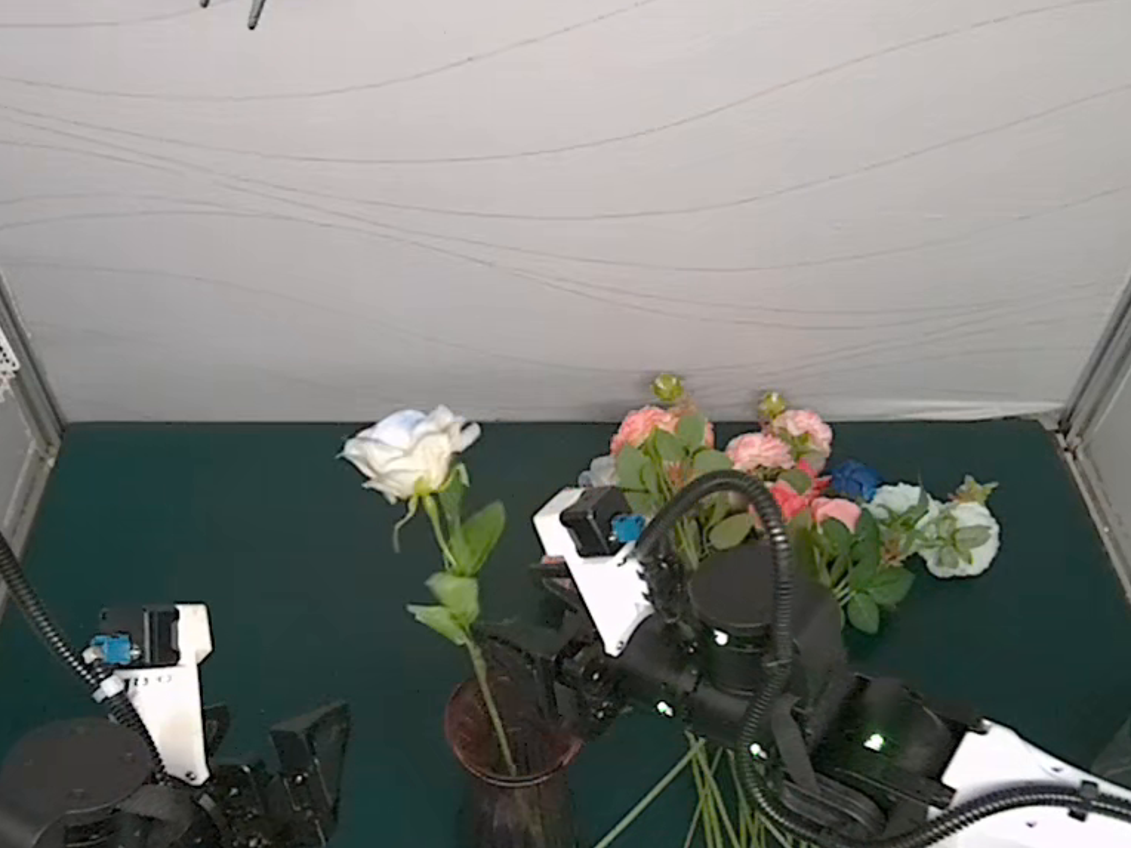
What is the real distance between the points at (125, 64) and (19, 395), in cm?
42.9
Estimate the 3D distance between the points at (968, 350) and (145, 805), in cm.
105.6
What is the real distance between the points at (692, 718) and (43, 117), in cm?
80.5
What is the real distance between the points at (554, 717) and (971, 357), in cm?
81.3
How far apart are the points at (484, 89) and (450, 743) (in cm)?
57.4
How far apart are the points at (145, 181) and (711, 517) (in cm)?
63.8
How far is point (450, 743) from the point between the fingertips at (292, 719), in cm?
13.2
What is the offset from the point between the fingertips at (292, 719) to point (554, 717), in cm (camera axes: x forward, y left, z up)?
-1.1, -15.7, 0.4
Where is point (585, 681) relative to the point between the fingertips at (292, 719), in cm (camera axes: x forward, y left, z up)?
-3.8, -17.4, 2.9
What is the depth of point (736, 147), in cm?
100.4
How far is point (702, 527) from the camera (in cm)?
107.2
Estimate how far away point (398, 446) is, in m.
0.68
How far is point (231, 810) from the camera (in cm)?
55.3
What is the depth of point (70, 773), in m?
0.44
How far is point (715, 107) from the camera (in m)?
0.98
